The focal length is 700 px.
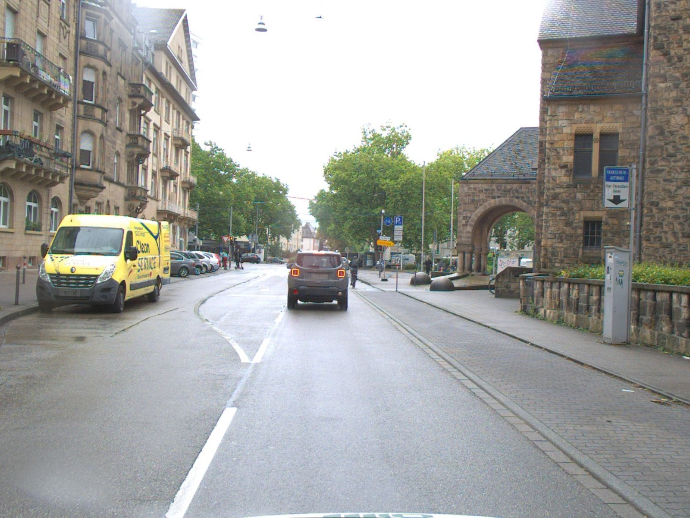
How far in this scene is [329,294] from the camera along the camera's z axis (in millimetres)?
19725

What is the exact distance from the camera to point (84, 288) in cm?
1681

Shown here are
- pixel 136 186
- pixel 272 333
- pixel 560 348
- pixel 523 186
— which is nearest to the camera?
pixel 560 348

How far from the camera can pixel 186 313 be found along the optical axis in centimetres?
1768

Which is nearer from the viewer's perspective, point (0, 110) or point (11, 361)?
point (11, 361)

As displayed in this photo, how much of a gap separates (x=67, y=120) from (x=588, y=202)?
2840 cm

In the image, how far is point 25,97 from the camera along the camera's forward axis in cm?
3171

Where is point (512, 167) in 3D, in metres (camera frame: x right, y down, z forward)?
(11.37, -5.93, 47.45)

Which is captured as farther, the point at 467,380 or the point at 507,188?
the point at 507,188

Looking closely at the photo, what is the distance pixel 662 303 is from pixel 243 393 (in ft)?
27.0

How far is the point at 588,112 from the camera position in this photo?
23239 mm

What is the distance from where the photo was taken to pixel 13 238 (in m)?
31.1

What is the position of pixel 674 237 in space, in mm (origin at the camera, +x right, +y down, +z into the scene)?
(9614, -611, 20387)

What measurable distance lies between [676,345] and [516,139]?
129 feet

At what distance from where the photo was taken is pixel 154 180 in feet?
200

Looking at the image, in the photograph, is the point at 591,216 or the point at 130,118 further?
the point at 130,118

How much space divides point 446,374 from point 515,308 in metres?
12.7

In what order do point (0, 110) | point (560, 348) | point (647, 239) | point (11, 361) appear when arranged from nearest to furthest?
point (11, 361) → point (560, 348) → point (647, 239) → point (0, 110)

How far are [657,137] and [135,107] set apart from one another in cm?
3958

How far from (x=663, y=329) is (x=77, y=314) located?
12893mm

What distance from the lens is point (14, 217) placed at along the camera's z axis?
102 feet

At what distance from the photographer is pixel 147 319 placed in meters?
16.1

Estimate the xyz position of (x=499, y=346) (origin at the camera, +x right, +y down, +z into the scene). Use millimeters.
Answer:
(2779, 1497, 12552)
